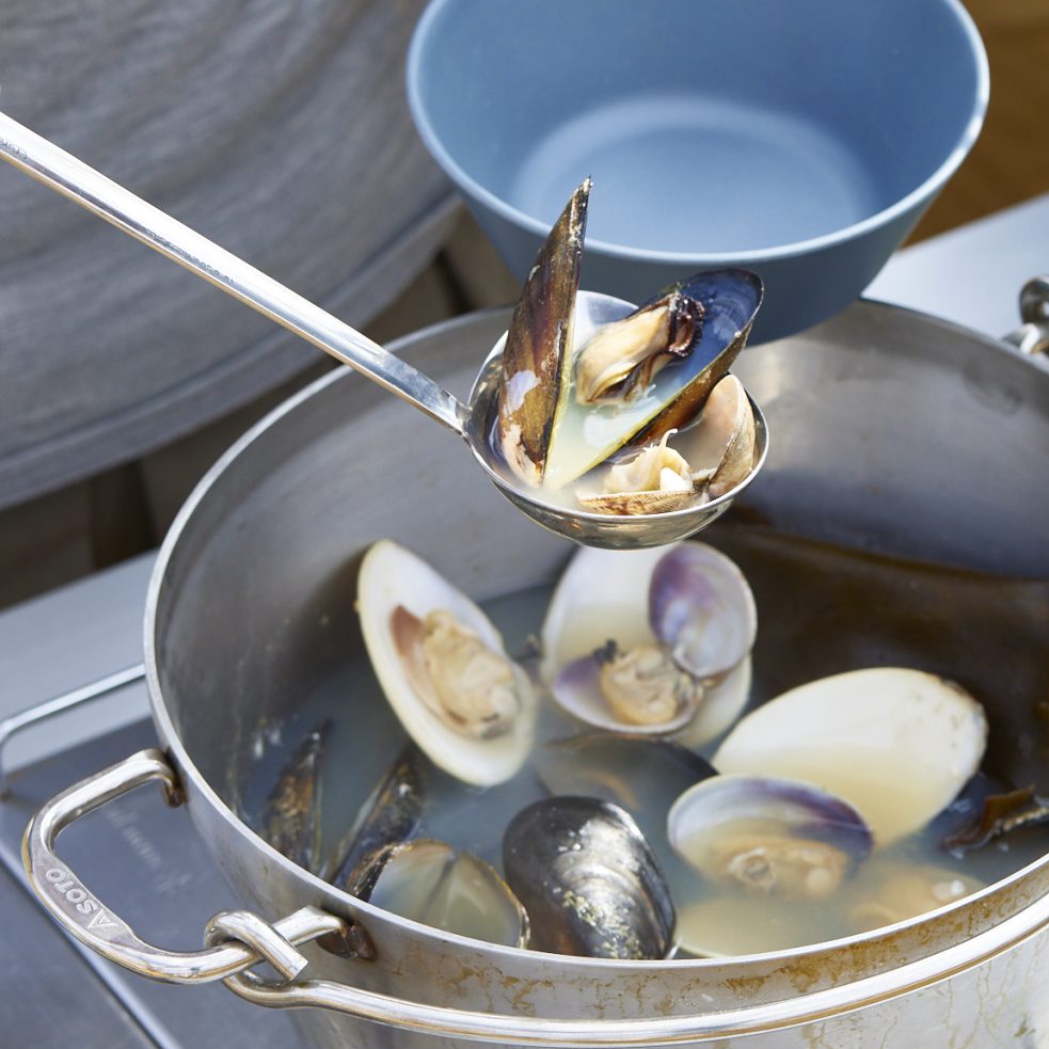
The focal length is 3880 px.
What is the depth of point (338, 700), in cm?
100.2
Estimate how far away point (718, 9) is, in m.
1.073
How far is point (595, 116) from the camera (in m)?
1.057
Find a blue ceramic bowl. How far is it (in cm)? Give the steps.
Position in the image: (703, 98)
Edges: (408, 70), (976, 125)
Size in pixels = √((976 − 408)² + (125 − 70)²) = 571 px
Actual size ≈ 15.4 cm
Depth = focal length × actual size ÷ size in pixels = 3880 × 15.4 ÷ 571 = 104.6 cm
